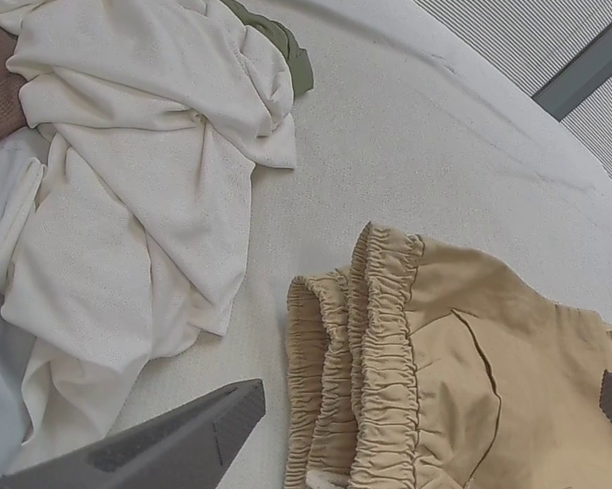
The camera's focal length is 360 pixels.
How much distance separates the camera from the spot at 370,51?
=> approximately 0.439 m
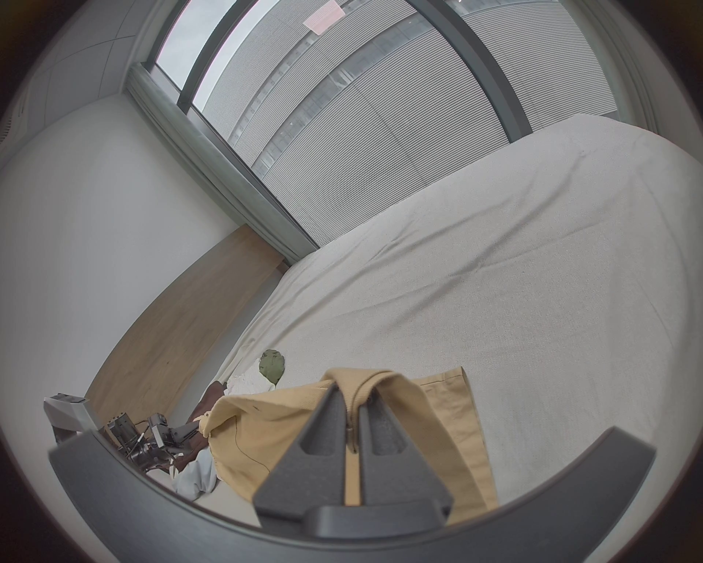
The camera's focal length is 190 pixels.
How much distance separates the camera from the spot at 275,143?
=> approximately 0.952 m
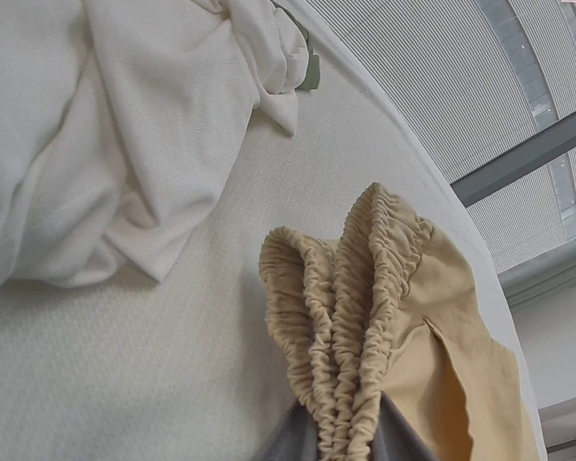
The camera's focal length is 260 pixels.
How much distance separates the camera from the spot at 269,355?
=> approximately 0.088 m
